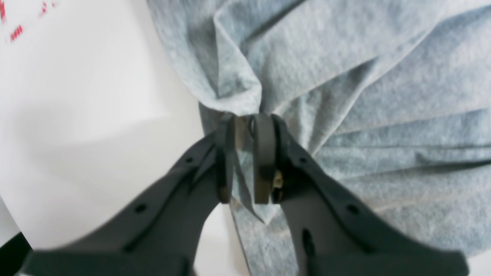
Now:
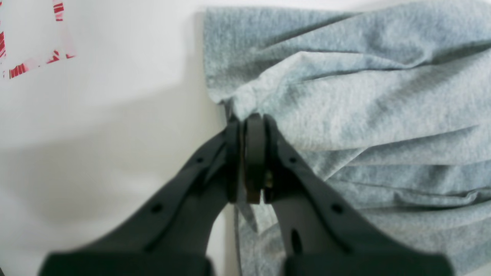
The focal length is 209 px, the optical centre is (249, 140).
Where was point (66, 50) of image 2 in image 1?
[53, 1]
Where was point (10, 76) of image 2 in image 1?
[12, 39]
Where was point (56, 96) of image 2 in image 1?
[55, 55]
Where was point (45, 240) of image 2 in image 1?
[76, 201]
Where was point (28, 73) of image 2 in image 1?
[26, 33]
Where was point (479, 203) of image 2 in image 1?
out of view
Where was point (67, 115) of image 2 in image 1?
[69, 75]
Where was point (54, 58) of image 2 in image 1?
[45, 12]
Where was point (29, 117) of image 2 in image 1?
[37, 81]
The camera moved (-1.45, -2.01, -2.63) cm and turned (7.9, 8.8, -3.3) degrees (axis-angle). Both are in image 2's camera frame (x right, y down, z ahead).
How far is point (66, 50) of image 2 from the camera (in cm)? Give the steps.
In image 1: (53, 1)
Lens distortion: too large to triangulate
Depth by eye ≈ 17.2 cm
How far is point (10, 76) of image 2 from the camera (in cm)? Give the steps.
In image 1: (12, 39)
Lens distortion: too large to triangulate
Depth by eye ≈ 17.9 cm
